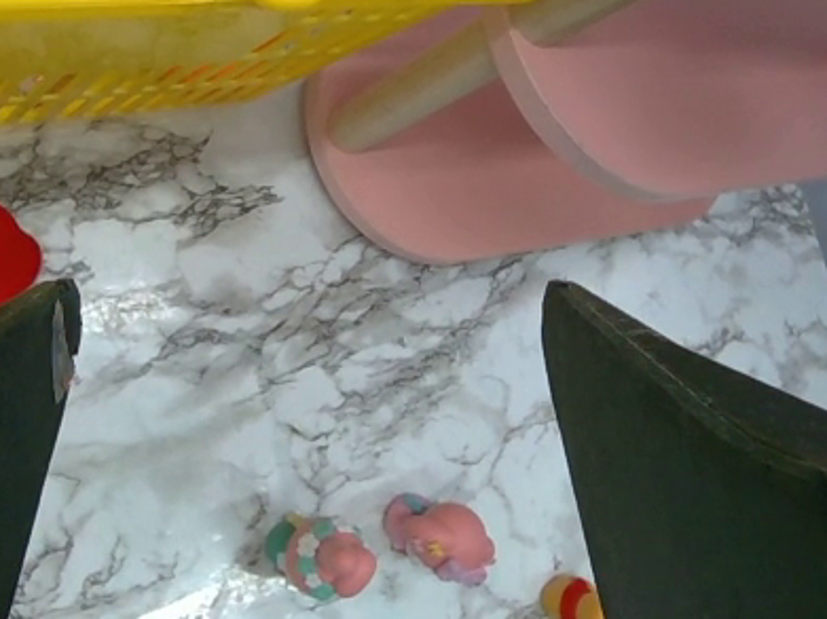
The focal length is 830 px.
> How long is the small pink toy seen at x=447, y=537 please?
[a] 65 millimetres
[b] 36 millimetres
a
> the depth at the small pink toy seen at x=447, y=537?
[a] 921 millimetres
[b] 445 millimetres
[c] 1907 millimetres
b
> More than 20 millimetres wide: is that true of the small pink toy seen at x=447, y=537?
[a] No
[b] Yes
b
